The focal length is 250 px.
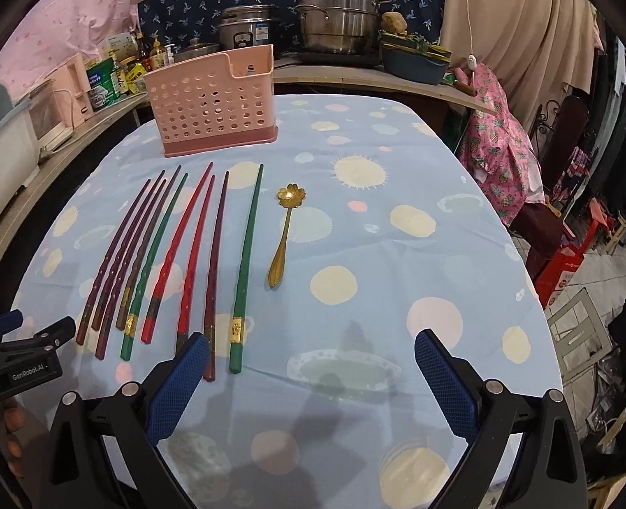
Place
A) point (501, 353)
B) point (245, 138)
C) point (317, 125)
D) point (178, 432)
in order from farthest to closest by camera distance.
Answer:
point (317, 125) → point (245, 138) → point (501, 353) → point (178, 432)

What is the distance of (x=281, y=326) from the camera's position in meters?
0.172

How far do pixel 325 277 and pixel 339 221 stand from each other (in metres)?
0.064

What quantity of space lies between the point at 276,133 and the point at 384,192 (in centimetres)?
20.0

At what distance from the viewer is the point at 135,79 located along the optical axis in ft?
2.211

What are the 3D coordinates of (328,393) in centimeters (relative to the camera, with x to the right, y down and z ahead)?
(0.9, 8.6, 14.2)

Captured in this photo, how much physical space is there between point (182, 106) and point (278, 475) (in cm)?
41.2

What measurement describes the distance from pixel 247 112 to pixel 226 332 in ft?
0.942

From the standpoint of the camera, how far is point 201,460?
0.358 feet

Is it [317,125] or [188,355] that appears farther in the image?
[317,125]

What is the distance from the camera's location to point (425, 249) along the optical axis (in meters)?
0.214

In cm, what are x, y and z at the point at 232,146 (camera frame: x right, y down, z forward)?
(-11.7, -15.8, 33.5)

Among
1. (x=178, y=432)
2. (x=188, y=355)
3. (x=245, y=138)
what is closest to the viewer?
(x=188, y=355)

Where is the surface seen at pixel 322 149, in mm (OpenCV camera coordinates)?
(12, -140, 322)

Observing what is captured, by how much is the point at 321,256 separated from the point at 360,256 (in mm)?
33

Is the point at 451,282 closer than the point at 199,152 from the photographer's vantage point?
Yes

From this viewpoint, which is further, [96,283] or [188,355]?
[96,283]

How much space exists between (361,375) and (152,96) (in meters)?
0.418

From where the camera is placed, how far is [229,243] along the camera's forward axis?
0.221 m

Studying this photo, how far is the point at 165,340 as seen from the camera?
0.531 feet

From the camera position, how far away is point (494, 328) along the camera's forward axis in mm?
162

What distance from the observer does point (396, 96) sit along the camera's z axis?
0.600m

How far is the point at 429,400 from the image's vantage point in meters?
0.134
